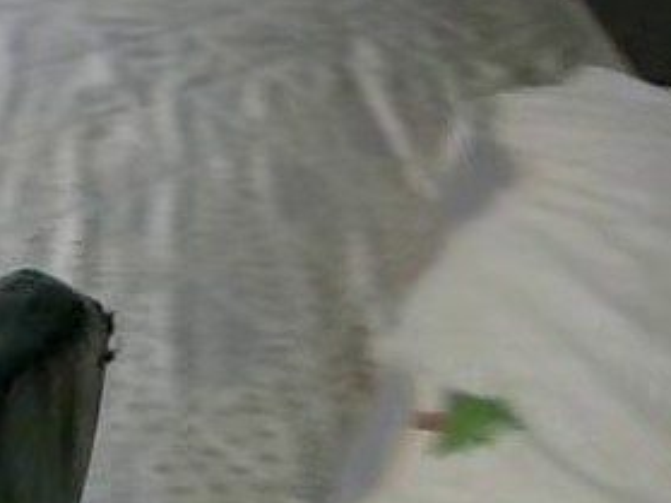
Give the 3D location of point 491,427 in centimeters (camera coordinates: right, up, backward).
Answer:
(7.2, -8.1, -44.7)

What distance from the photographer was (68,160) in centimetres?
77.3

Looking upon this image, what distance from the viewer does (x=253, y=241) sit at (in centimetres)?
74.1

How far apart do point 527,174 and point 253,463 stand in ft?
0.808

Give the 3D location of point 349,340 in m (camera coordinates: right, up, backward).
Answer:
(0.010, -0.062, -0.675)

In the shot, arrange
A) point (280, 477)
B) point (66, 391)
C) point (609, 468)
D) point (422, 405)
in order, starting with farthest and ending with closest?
point (280, 477)
point (422, 405)
point (609, 468)
point (66, 391)

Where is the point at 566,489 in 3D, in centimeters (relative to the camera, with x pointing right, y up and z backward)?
(9.8, -10.1, -40.9)

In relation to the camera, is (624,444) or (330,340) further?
(330,340)

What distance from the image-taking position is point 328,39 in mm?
1035

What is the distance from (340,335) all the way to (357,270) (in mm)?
76

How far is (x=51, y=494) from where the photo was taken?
0.291 ft

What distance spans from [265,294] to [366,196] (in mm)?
167

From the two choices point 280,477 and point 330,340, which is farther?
point 330,340

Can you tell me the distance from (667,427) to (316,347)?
281 millimetres

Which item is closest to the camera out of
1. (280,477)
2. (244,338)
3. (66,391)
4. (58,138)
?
(66,391)

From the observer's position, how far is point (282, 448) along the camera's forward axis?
58.4cm

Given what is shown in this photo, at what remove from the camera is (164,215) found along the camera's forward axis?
743 mm

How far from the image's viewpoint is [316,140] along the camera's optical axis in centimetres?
87.2

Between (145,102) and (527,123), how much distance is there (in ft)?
1.153

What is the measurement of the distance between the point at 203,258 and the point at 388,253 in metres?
0.147

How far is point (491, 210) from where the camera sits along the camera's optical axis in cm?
59.7

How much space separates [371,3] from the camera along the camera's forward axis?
1.129 meters
